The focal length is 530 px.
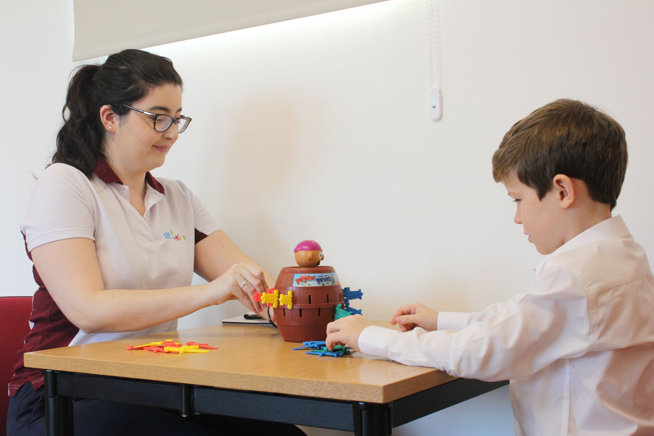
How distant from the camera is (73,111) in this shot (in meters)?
1.48

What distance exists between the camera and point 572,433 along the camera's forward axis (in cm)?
85

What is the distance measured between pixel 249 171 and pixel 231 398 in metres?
1.12

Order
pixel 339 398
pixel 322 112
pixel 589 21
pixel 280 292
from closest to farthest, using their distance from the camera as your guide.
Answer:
pixel 339 398
pixel 280 292
pixel 589 21
pixel 322 112

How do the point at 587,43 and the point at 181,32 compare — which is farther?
the point at 181,32

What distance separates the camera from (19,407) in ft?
3.88

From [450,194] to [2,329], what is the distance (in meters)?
1.34

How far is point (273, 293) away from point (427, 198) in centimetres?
65

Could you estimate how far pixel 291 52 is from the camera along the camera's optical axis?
1.78m

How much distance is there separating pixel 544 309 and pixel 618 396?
0.20 meters

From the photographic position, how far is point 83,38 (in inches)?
82.9

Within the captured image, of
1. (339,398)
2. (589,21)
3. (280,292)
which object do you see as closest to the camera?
(339,398)

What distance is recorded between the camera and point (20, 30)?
7.42ft

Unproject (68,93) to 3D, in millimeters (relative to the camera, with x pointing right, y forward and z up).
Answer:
(-734, 1510, 353)

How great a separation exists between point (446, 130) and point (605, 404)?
903 mm

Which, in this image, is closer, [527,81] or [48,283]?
[48,283]

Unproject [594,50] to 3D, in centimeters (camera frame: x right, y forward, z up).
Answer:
(70, 140, 44)

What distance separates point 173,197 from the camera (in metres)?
1.63

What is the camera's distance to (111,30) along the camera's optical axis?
2047 millimetres

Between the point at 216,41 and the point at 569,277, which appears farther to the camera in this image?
the point at 216,41

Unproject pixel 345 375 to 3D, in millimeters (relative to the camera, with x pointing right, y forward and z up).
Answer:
(27, 790, -233)

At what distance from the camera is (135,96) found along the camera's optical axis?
4.69 ft

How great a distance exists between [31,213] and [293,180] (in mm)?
790
